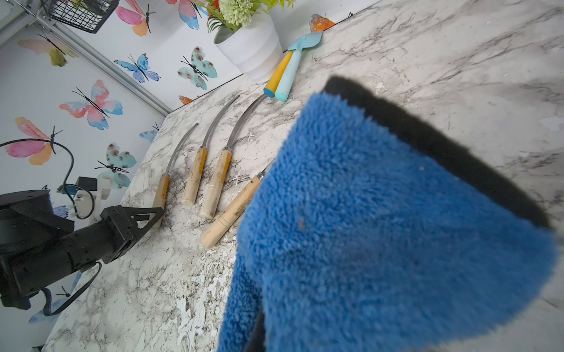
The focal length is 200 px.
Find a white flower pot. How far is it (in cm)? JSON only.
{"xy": [251, 48], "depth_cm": 38.5}
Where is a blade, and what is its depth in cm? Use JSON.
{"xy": [249, 110], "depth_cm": 42.7}
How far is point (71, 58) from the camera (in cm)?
59.1
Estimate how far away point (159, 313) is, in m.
0.312
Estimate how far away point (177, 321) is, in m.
0.286
